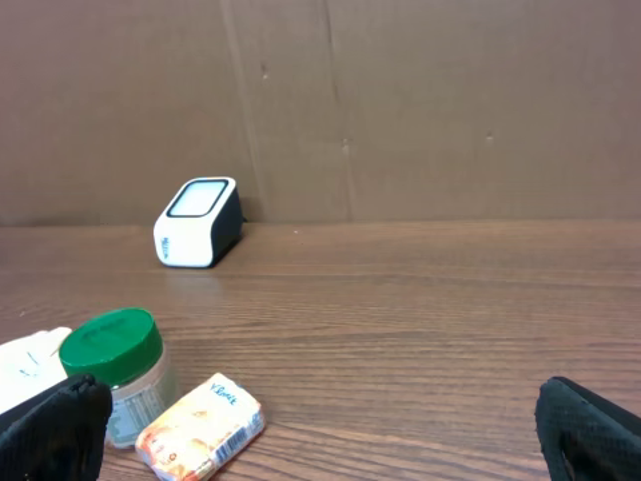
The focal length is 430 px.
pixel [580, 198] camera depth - 55.3 cm
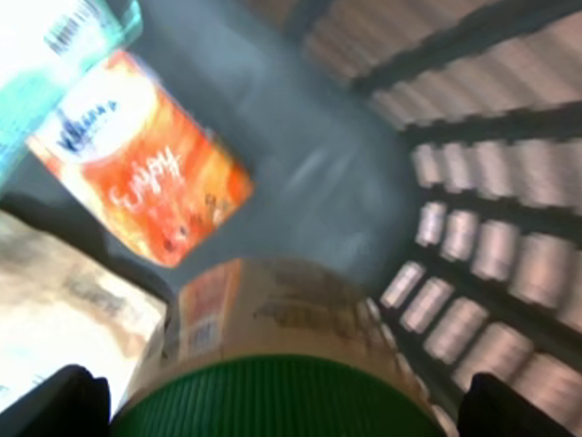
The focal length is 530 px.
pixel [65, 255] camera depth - 21.5 cm
